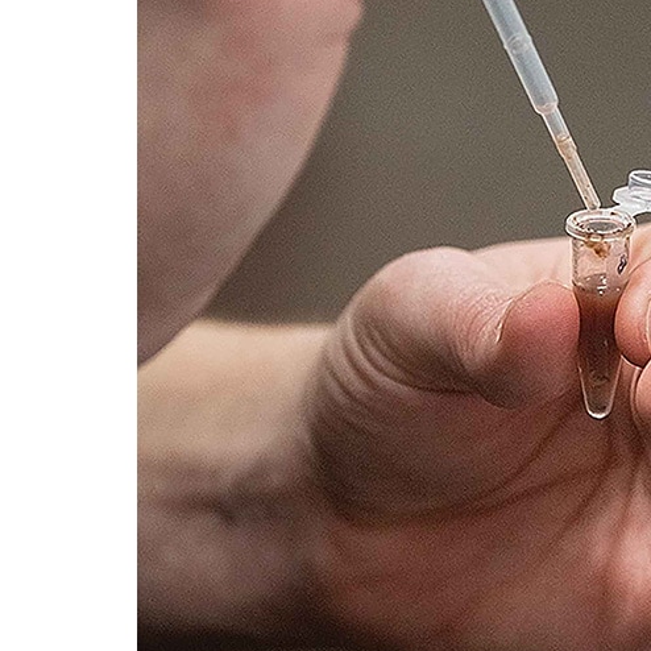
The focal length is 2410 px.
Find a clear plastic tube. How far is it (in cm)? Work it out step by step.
Pixel: (598, 298)
Endpoints: (598, 210), (598, 417)
Span in the image = 417 − 210 = 207 px
Physical span ≈ 3.7 cm
Depth = focal length × physical span / span in the image = 2410 × 3.7 / 207 = 43.1 cm
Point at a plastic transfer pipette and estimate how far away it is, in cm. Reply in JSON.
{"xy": [527, 65], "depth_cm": 47.2}
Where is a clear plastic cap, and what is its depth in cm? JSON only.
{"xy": [650, 194], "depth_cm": 42.6}
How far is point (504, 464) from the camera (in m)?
0.487
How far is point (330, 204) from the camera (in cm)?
54.4
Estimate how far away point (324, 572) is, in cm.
51.8
